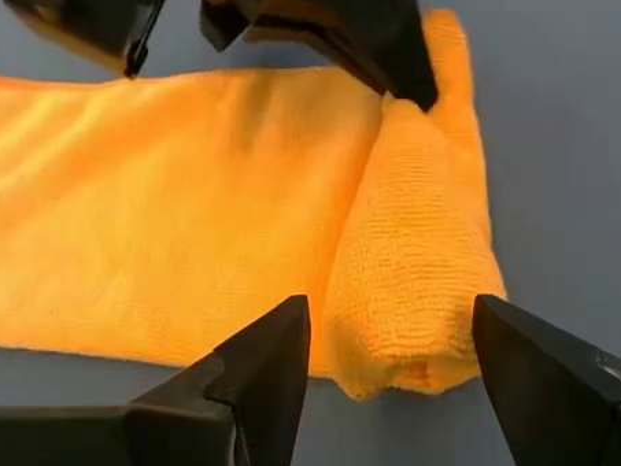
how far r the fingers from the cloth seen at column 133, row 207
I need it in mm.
144

